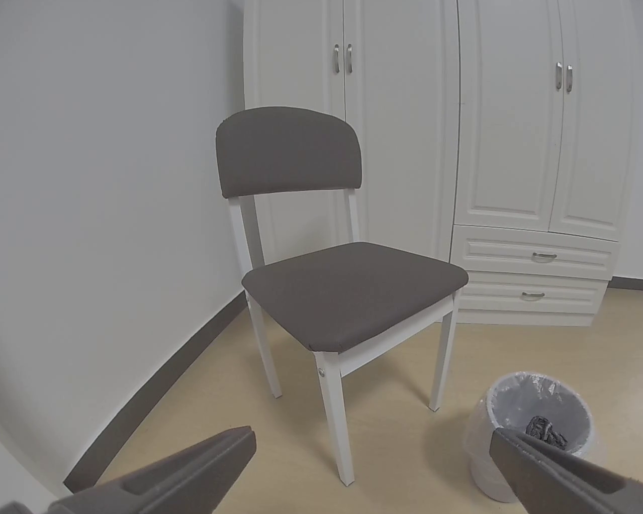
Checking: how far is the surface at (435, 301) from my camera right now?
Roughly 423 mm.
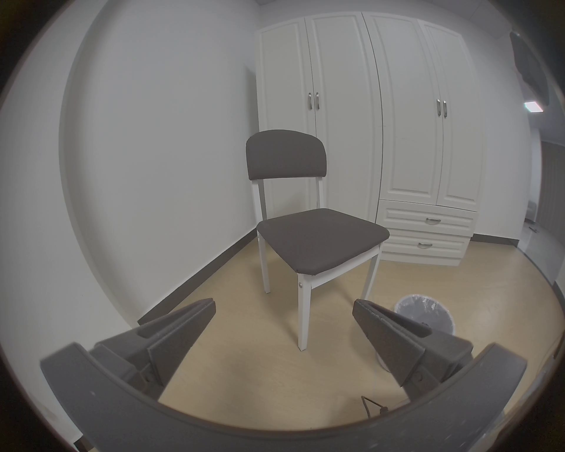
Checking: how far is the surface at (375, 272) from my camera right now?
Roughly 542 mm.
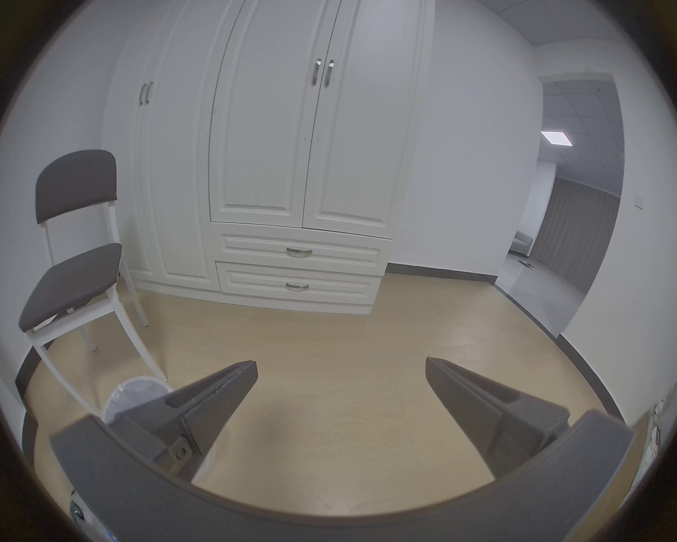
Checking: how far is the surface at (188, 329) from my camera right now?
Roughly 680 mm.
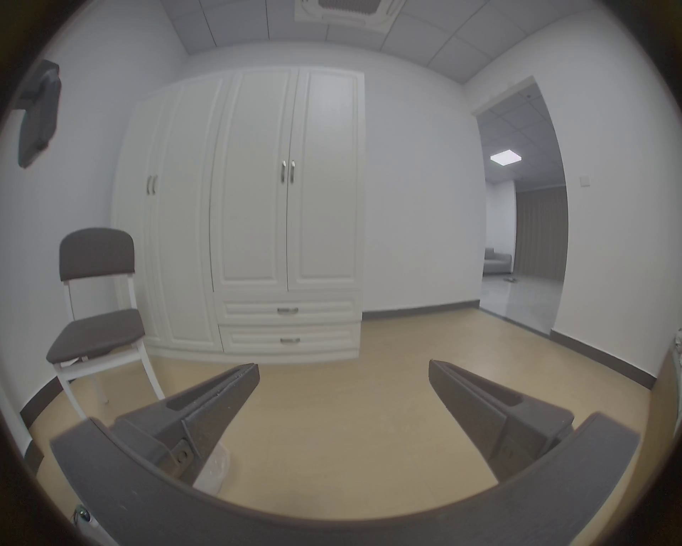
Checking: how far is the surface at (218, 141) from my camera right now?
Roughly 720 mm.
